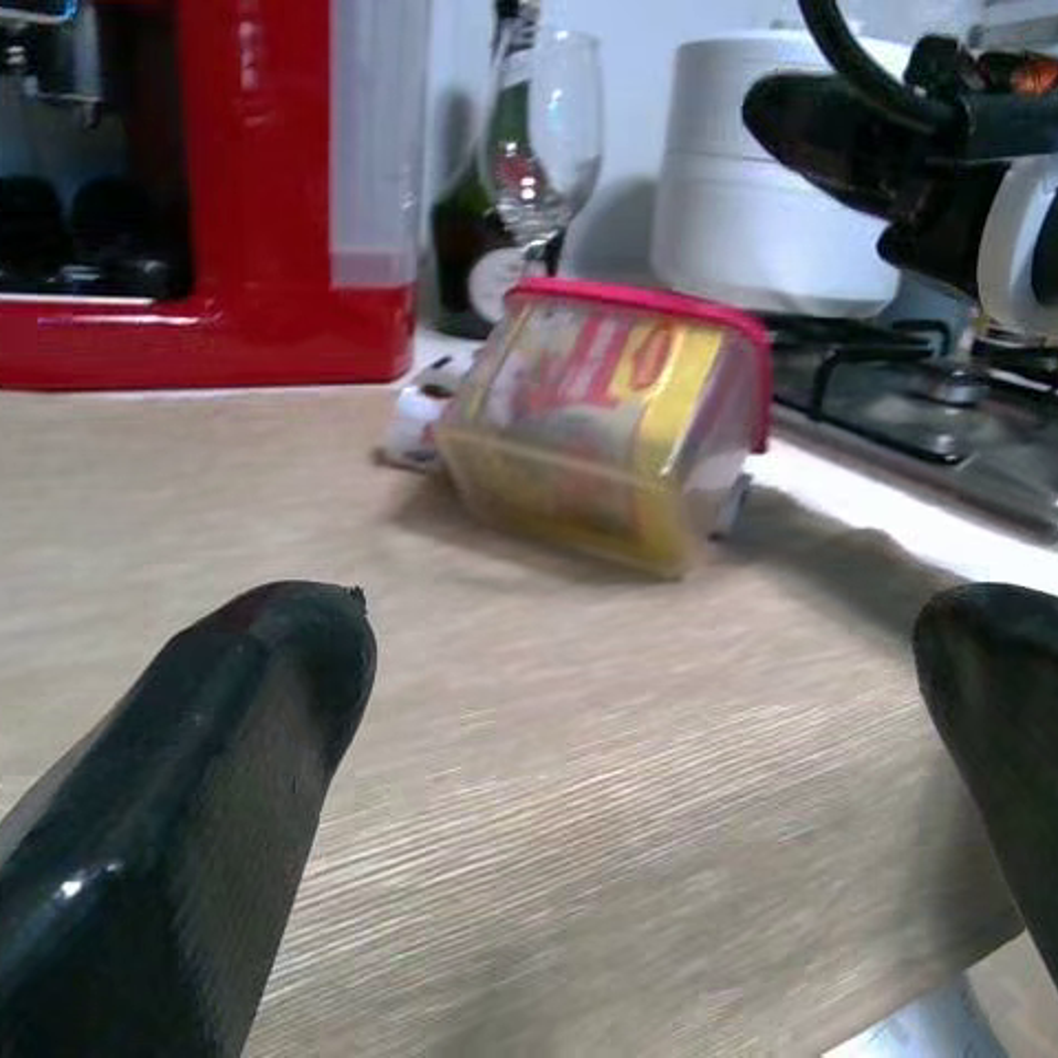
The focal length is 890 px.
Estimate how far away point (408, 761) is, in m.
0.179
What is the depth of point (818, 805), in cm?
21.1
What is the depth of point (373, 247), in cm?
46.9
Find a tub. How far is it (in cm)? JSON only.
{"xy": [602, 430], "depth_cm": 26.1}
